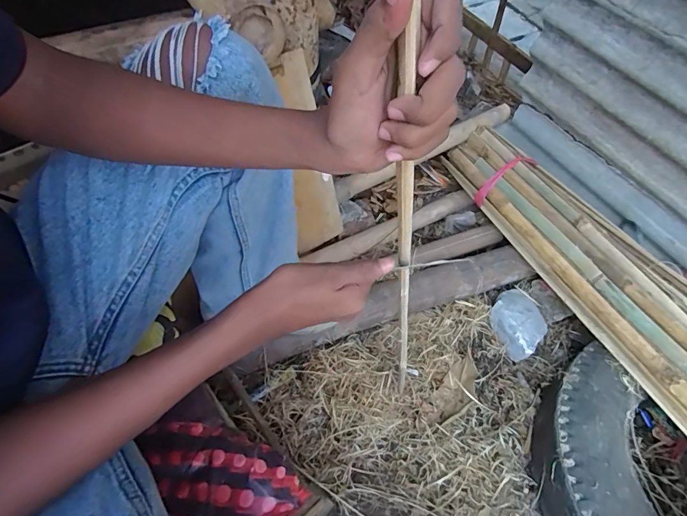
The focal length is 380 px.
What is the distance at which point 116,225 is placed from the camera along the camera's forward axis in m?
0.41

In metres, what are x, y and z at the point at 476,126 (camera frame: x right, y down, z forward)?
(0.341, -0.333, 0.938)

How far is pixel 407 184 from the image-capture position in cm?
27.9

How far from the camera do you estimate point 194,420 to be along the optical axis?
19.19 inches

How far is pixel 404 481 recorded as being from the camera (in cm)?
65.8

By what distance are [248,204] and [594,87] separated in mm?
776

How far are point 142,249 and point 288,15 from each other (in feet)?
1.16

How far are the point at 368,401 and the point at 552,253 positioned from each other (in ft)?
1.46

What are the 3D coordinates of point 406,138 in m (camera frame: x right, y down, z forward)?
(0.039, -0.072, 0.228)

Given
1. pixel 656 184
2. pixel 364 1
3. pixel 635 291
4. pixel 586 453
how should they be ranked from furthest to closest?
pixel 364 1, pixel 656 184, pixel 635 291, pixel 586 453

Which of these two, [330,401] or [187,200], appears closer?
[187,200]

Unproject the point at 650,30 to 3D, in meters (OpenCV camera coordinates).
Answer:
(0.567, -0.419, 0.647)

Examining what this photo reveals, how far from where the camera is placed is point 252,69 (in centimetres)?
38.8

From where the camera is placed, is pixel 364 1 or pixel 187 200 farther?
pixel 364 1

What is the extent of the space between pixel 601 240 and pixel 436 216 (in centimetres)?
36.7

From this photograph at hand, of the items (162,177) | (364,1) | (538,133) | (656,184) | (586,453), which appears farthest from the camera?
(364,1)

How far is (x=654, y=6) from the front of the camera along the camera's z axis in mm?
633

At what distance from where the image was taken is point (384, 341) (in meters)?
0.77

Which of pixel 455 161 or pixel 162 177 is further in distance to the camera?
pixel 455 161

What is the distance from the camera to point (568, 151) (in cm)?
85.2

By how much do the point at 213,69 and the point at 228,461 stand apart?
40.3cm

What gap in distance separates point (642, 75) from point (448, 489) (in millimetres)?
850

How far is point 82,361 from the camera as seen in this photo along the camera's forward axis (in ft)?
1.38
